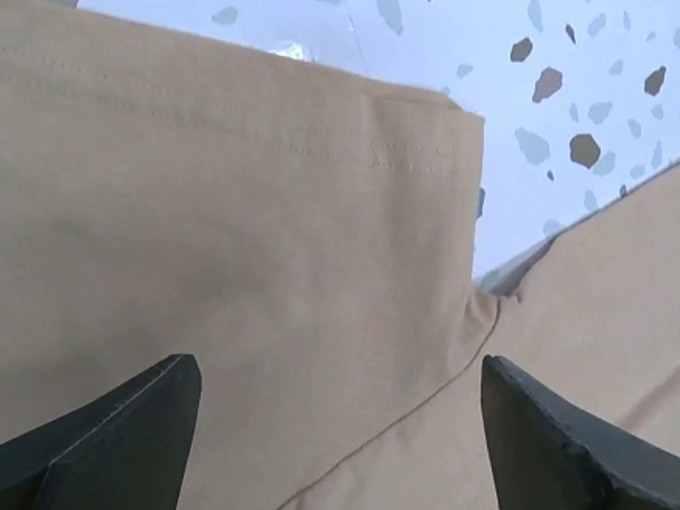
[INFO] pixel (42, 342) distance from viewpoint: 17.8cm
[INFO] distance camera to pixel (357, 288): 22.6cm
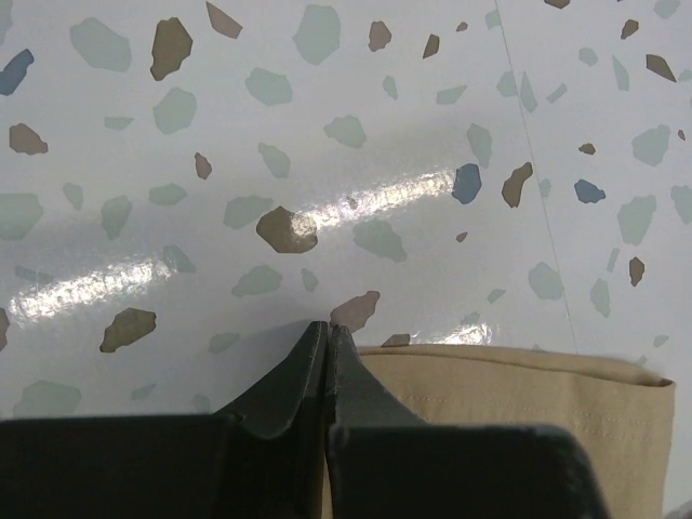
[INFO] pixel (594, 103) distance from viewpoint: 17.4cm
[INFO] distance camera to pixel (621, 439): 18.2cm
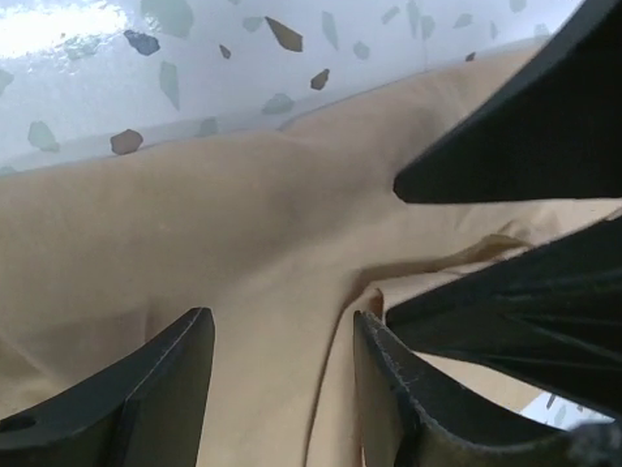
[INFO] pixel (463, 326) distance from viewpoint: 13.3cm
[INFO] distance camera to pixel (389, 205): 20.5cm
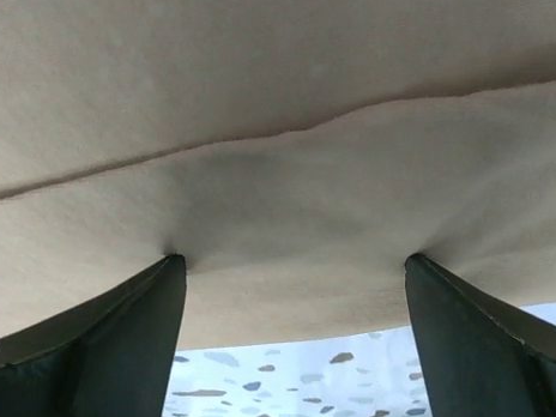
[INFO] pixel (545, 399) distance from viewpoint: 6.3cm
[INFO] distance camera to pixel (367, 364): 22.1cm
